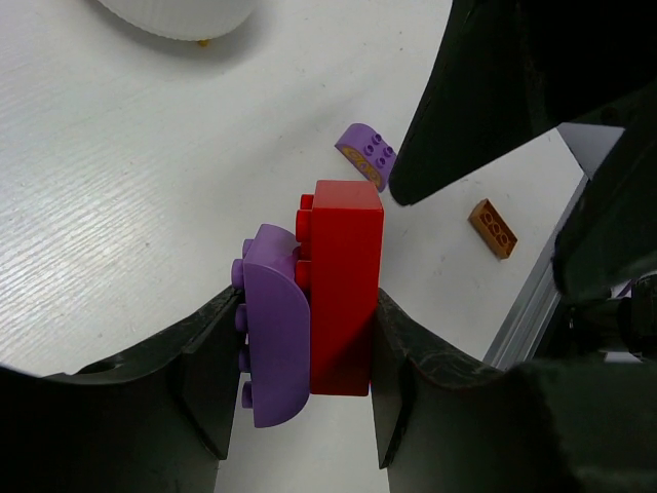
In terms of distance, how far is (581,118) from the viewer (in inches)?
5.82

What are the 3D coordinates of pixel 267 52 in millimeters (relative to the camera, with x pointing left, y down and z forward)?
(47, -174, 354)

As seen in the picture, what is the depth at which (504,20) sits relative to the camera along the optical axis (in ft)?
0.428

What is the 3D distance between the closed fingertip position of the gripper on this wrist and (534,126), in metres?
0.107

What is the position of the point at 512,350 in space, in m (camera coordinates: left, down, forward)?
(-0.210, 0.110, 0.438)

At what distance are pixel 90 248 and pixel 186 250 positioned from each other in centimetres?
6.0

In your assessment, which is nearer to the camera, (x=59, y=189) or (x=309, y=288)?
(x=309, y=288)

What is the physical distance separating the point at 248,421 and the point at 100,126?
9.03 inches

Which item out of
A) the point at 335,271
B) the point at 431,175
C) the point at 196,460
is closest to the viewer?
the point at 196,460

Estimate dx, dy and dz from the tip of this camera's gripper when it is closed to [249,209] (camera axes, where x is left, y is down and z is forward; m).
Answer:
(0.050, -0.049, 0.168)

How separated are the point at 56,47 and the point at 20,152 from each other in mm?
79

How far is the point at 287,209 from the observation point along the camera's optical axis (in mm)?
335

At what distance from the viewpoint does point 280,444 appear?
0.962ft

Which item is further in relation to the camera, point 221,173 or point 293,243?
point 221,173

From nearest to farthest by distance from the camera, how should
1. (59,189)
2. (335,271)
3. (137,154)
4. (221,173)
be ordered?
(335,271), (59,189), (137,154), (221,173)

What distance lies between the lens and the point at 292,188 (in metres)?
0.340

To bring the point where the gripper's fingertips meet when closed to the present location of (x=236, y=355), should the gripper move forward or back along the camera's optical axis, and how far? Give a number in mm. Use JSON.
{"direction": "back", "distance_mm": 23}

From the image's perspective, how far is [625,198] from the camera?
7.1 centimetres

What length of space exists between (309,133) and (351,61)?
10.4 centimetres

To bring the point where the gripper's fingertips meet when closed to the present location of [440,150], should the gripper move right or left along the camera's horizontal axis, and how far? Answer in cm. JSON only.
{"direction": "right", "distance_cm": 4.8}

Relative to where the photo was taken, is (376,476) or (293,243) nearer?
(293,243)

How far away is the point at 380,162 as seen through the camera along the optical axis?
1.216 ft

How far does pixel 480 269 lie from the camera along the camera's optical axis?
439mm

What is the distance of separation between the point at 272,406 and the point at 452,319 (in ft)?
1.015

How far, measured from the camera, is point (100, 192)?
0.871 feet

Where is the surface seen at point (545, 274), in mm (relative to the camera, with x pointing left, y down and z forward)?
(-278, 30, 495)
